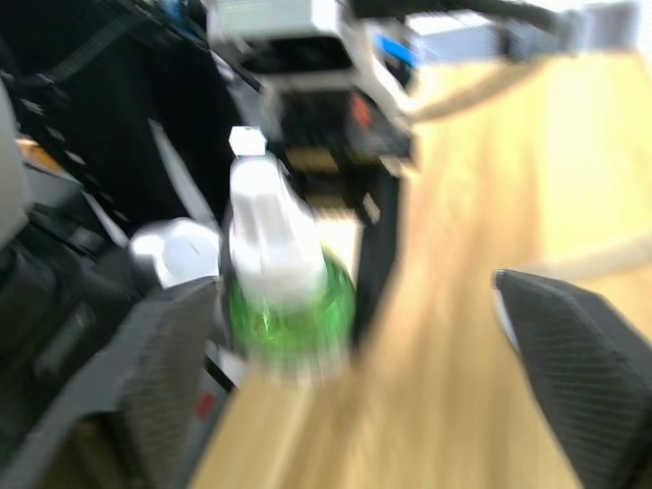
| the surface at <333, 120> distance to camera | 15 cm |
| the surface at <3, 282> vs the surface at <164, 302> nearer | the surface at <164, 302> |
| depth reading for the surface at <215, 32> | 13 cm |
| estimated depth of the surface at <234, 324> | 13 cm |
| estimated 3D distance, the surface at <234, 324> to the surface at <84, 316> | 21 cm |
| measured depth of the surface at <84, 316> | 29 cm |
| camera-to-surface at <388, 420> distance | 22 cm |
